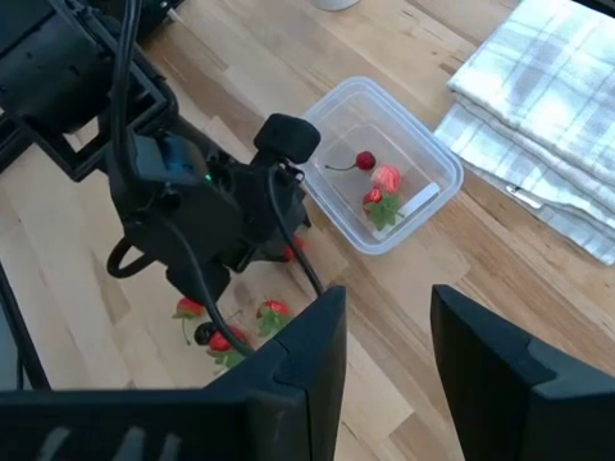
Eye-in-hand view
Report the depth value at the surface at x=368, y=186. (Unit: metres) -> 0.443 m
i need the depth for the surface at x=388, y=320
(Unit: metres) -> 0.393 m
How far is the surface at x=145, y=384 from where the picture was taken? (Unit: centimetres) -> 47.5 cm
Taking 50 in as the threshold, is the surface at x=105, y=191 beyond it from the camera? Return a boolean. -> false
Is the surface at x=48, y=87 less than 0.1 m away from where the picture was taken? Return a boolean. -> false
